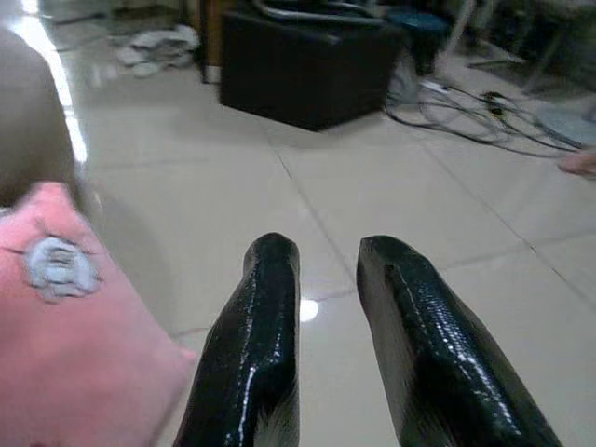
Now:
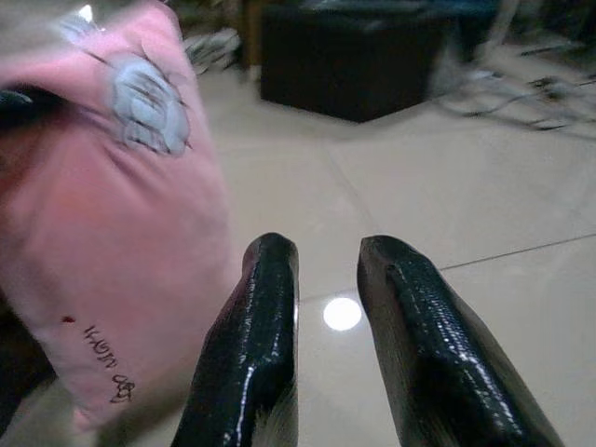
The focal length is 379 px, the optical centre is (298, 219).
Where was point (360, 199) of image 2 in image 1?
[316, 210]
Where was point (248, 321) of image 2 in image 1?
on the gripper
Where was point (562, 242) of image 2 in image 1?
[495, 253]
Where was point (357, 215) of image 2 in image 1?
[312, 226]
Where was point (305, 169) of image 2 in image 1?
[264, 178]
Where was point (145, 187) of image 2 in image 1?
moved
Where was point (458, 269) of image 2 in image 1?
hidden
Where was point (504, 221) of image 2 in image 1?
[446, 233]
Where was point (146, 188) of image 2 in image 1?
moved
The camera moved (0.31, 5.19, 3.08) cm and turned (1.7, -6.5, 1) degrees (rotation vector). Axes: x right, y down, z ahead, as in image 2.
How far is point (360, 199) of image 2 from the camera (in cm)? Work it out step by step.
Match in image 1: (316, 210)
Lens distortion: small
Without the rotation = (316, 210) rotated by (-1.7, 6.5, -1) degrees = (359, 221)
Shift in y = 221 - 199 = 22 px
Pixels from centre = 221 - 219 = 2 px
Depth = (focal length × move down - pixels from centre × move ahead) / shift = (379 × 5.19 - 2 × 3.08) / 22 = (1967.01 - 6.16) / 22 = 1960.85 / 22 = 89.1 cm
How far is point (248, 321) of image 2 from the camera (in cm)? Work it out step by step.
Match in image 1: it moves with the camera, so can't triangulate
Estimated depth ≈ 6.3 cm
